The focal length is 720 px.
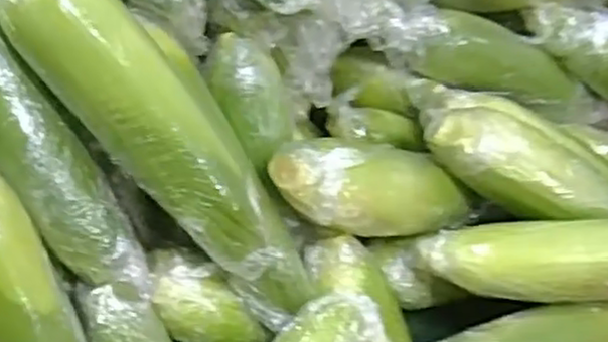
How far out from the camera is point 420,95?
0.58 meters

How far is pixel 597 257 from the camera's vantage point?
0.47 m

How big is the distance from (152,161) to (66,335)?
108 millimetres

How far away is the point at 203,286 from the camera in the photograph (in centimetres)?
42.5

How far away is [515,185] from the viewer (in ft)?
1.64

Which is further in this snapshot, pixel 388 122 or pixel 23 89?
pixel 388 122

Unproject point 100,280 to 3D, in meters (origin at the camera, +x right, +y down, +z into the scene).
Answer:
(-0.117, 0.063, 0.397)

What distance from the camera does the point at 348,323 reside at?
405 millimetres

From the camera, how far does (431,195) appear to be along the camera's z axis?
51.0 centimetres

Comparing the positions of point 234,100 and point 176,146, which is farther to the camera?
point 234,100

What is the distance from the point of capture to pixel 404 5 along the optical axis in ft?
1.71

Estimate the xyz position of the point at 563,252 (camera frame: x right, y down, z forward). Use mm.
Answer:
(155, 51, 478)

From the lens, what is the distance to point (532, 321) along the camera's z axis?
0.48 metres

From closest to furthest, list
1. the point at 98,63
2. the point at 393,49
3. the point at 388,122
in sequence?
the point at 98,63, the point at 393,49, the point at 388,122

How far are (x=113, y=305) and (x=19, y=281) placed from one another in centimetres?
5.7

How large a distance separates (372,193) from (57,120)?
0.20 m

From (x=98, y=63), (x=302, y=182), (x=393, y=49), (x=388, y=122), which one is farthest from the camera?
(x=388, y=122)

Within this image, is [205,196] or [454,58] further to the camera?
[454,58]

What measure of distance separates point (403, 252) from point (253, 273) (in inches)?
5.96

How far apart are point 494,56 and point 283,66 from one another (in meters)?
0.18

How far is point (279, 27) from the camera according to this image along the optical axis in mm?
479

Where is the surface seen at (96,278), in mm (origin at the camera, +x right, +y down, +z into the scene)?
(-119, 62, 396)

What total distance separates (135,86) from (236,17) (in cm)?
12.1
